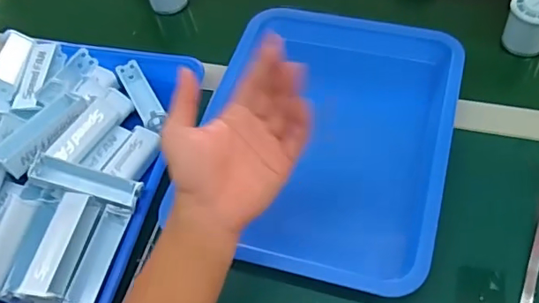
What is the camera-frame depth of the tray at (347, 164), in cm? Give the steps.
Edges: (347, 17), (303, 276)
True size parallel to the image plane ~ 28.5 cm
Size in pixels = sqrt((347 - 303)**2 + (276 - 17)**2) = 263 px
Focal length ~ 500 px
Distance from the camera = focal length * true size / size in pixels = 500 * 28.5 / 263 = 54.2 cm
